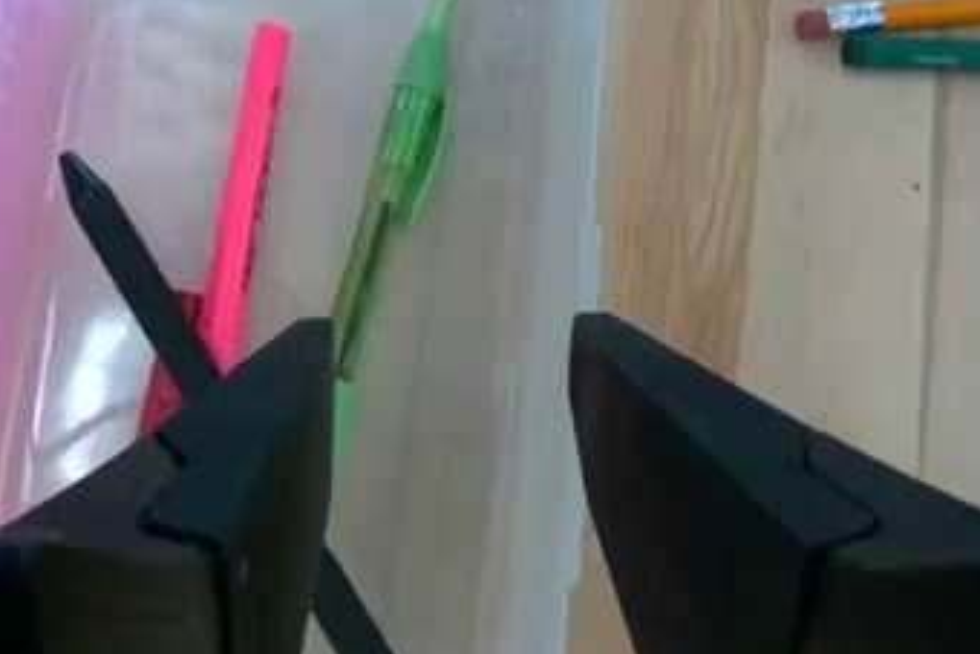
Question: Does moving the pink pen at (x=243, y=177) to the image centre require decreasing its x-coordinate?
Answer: no

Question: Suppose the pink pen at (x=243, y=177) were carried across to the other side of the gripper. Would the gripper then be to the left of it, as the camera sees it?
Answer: yes

